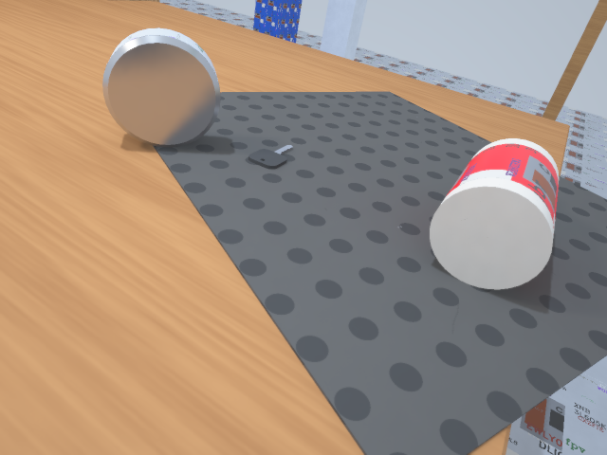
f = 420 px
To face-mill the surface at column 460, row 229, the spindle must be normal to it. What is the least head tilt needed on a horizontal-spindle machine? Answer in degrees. Around 0 deg
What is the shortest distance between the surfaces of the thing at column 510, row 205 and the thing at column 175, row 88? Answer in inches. Around 7.4 in
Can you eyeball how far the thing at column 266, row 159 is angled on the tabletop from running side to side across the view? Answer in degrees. Around 61 deg
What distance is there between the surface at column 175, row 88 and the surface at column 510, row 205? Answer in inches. Around 9.6 in
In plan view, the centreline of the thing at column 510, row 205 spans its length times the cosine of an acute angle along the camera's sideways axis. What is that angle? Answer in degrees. Around 60 deg
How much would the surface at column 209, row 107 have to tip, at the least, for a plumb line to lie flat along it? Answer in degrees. Around 0 deg
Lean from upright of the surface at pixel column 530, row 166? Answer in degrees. Around 80 deg
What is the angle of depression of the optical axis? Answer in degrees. Around 33 deg
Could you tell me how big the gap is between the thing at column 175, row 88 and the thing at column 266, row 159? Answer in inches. Around 1.5 in
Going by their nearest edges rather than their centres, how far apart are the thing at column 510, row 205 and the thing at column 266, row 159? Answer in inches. Around 5.4 in
